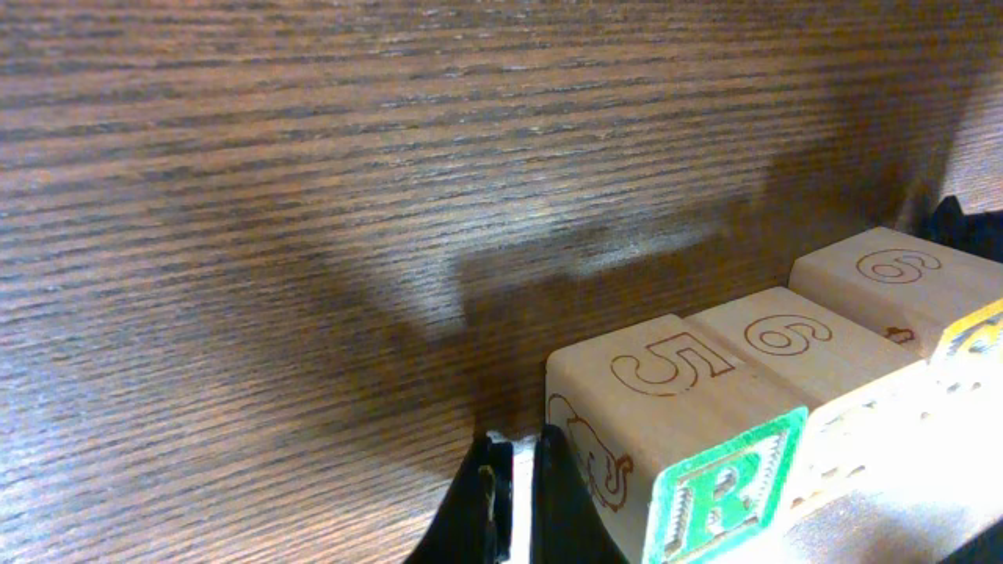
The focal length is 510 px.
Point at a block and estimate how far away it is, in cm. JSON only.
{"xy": [854, 376], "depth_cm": 8.4}
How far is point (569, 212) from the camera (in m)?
0.08
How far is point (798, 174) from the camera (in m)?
0.10
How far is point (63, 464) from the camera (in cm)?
6.4
